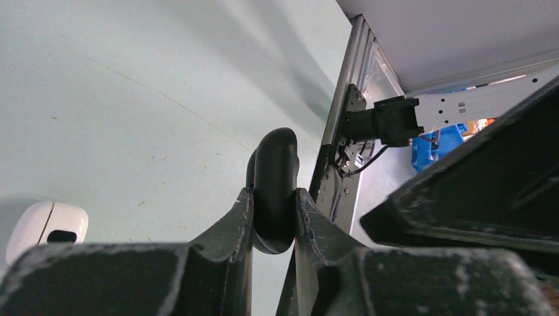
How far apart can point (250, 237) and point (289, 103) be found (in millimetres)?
382

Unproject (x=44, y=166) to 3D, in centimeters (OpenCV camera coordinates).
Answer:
(-20.0, 0.7, 23.7)

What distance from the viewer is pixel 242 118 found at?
0.399 meters

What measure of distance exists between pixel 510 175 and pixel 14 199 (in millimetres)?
314

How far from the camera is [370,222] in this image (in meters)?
0.115

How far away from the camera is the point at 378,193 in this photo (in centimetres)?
67.3

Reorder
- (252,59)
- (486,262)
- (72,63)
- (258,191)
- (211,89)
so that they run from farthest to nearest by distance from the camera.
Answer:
1. (252,59)
2. (211,89)
3. (72,63)
4. (258,191)
5. (486,262)

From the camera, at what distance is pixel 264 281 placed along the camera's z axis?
397mm

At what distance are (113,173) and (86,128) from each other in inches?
1.91

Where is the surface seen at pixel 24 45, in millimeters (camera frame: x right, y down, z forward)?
(-215, -94, 235)

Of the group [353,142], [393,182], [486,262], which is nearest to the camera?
[486,262]

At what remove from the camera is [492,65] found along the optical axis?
2.395 ft

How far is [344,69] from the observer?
621mm

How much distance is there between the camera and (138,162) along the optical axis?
0.292 metres

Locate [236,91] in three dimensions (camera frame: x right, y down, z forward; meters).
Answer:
(-0.063, -0.094, 0.396)

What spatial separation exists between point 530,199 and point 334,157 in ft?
1.486

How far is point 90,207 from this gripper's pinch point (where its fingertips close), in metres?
0.206

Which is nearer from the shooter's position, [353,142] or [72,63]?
[72,63]

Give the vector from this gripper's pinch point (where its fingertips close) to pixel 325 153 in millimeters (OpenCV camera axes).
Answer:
(85, -29, 386)

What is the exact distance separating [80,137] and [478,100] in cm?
51.4

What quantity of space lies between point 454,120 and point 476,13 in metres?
0.359

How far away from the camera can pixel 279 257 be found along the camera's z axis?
16.70 inches

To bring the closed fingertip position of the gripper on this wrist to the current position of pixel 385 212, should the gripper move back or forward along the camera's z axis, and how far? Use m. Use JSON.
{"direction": "back", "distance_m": 0.051}

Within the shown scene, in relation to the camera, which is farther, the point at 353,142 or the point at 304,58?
the point at 353,142

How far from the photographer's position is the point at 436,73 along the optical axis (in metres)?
0.799

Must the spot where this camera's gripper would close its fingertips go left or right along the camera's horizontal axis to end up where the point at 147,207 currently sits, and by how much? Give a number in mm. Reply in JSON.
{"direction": "left", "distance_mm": 138}
